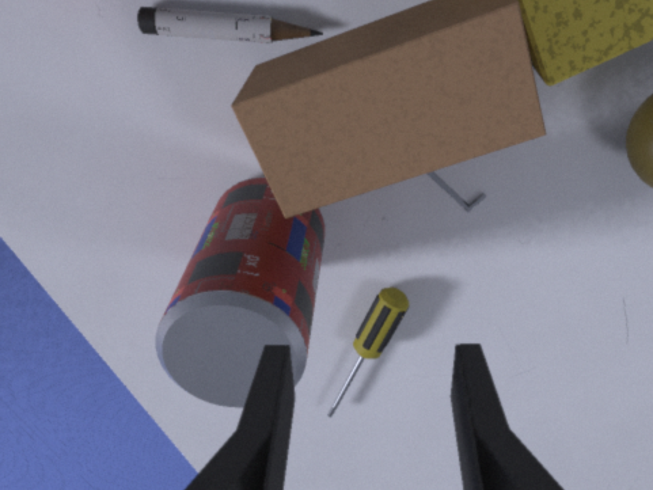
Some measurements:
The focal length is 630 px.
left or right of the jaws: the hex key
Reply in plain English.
right

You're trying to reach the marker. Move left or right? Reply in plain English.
Easy: left.

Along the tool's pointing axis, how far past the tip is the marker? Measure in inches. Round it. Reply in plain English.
Around 9 in forward.

